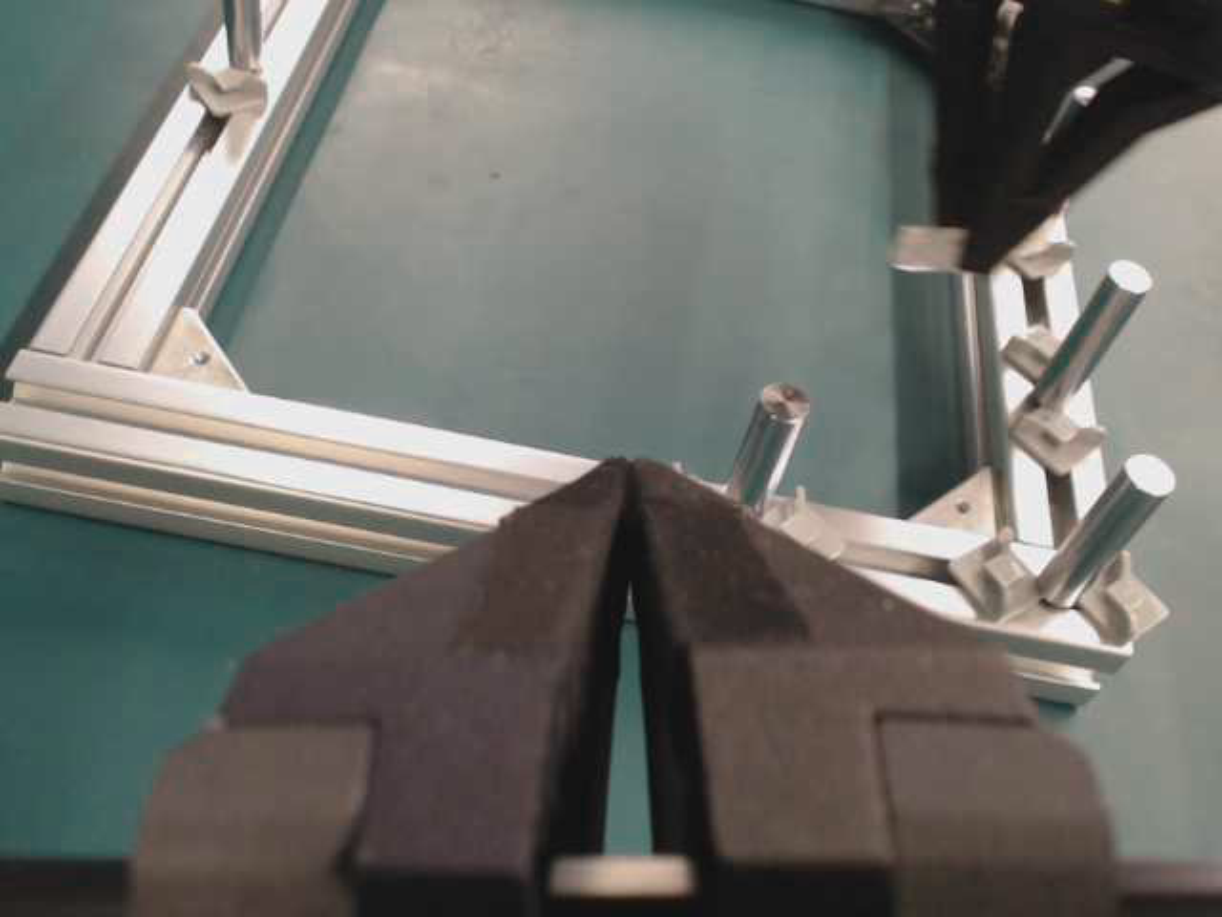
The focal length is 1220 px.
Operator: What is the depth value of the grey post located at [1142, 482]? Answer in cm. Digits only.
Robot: 27.8
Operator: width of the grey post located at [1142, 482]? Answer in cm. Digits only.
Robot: 1.1
